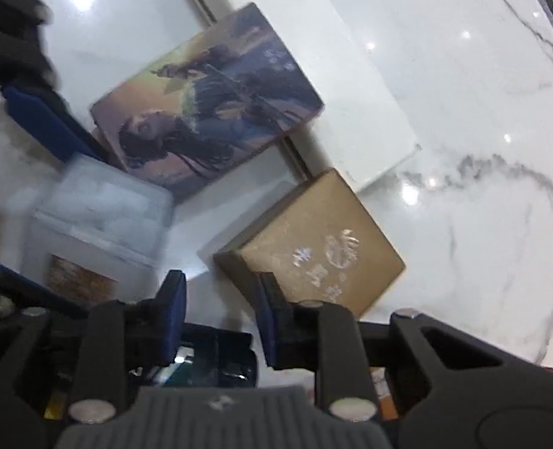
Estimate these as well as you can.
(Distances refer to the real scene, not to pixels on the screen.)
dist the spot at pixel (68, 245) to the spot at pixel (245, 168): 4.4 in.
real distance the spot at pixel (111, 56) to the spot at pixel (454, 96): 8.6 in.
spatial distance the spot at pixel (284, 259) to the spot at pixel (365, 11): 7.2 in.
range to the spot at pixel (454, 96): 11.0 in.
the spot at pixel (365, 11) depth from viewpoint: 10.3 in.
